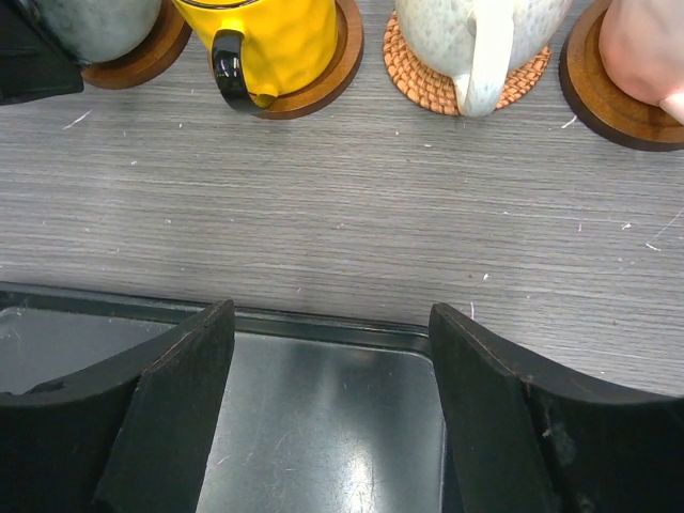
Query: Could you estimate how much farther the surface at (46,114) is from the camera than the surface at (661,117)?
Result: About 73 millimeters.
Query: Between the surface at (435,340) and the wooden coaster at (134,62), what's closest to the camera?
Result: The surface at (435,340).
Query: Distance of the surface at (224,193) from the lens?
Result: About 282 millimeters.
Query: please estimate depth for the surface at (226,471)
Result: About 248 millimeters.
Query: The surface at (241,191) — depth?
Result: About 281 millimeters.
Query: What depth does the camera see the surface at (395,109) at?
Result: About 277 millimeters.
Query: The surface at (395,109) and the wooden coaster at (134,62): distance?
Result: About 191 millimeters.
